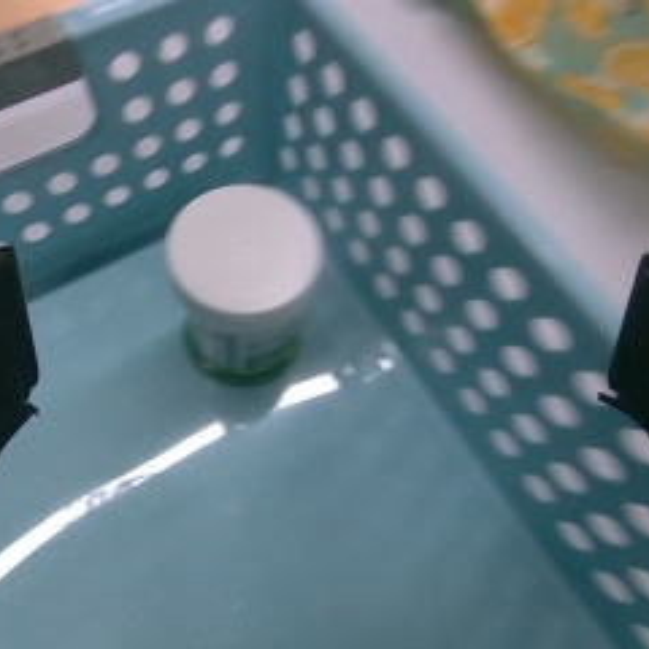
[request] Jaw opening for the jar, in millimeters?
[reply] 36 millimeters
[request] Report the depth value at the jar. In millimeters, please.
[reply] 150 millimeters
